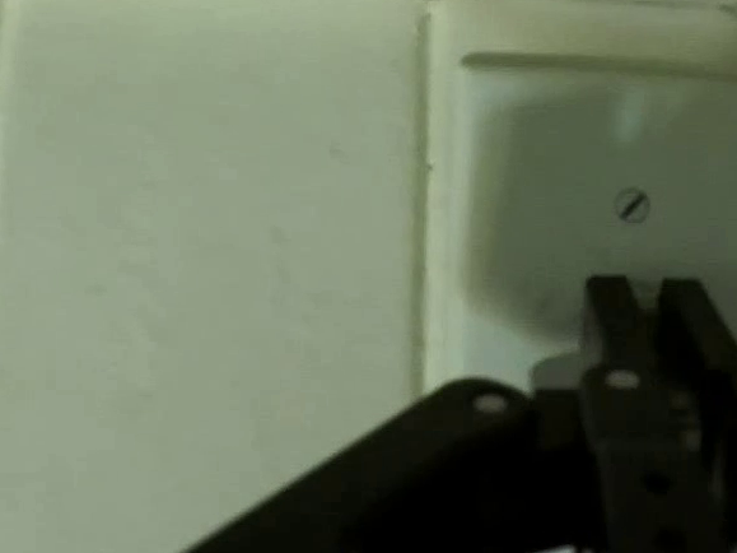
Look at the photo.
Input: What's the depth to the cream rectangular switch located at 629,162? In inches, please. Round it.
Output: 7 inches
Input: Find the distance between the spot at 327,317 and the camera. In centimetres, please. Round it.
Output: 18 centimetres
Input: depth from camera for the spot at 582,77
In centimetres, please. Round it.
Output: 18 centimetres
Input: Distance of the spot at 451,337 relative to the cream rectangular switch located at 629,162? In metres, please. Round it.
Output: 0.05 metres
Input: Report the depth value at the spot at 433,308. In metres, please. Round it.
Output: 0.18 metres
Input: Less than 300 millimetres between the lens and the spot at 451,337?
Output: yep
